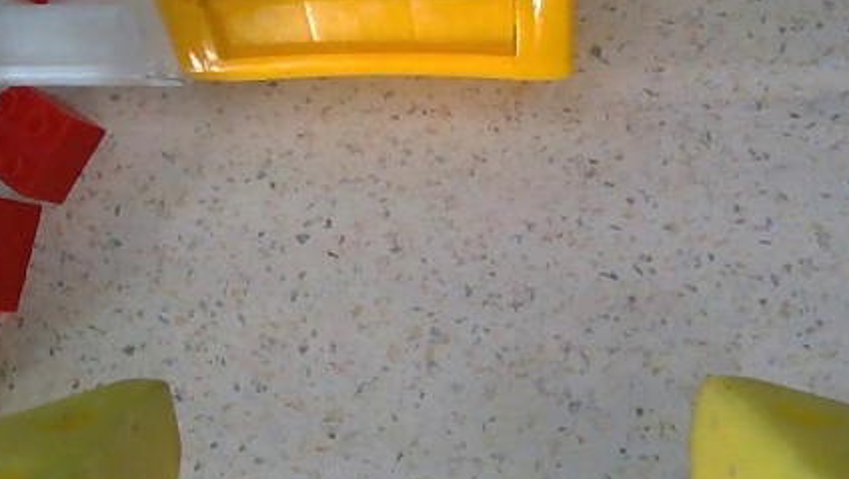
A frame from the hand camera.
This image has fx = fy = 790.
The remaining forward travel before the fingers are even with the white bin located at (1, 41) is 6.8 inches.
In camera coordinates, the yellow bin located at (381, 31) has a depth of 8.7 inches.
